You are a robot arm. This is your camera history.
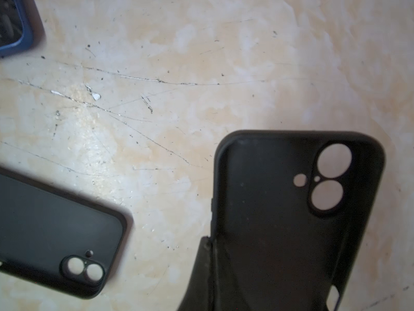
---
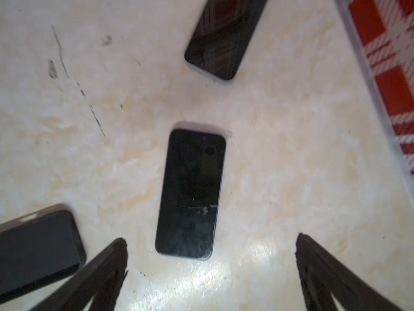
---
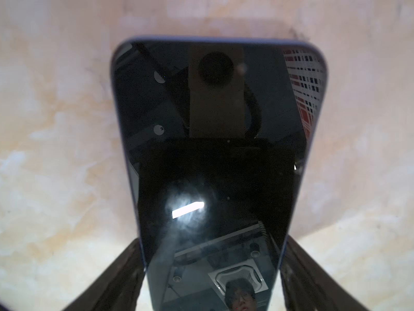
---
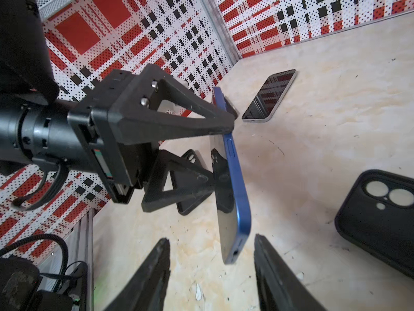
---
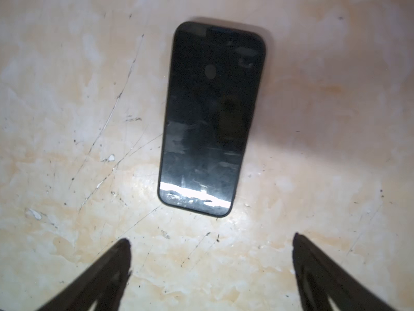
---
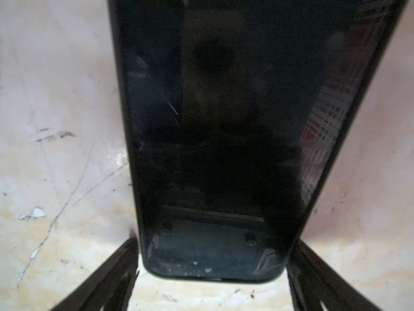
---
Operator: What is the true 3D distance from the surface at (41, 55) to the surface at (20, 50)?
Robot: about 0.006 metres
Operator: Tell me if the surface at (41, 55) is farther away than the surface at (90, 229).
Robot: no
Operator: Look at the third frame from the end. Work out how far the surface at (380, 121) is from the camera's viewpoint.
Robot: about 0.209 metres
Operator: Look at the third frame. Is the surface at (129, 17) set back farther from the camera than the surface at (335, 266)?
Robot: no
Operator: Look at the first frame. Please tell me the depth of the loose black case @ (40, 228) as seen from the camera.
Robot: about 0.159 metres
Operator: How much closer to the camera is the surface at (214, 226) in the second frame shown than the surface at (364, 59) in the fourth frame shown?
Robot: 0.071 metres
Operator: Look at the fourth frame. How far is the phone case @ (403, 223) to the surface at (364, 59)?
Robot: about 0.276 metres
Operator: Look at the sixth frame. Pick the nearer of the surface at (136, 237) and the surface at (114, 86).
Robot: the surface at (114, 86)
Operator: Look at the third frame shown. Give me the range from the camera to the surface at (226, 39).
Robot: about 0.061 metres
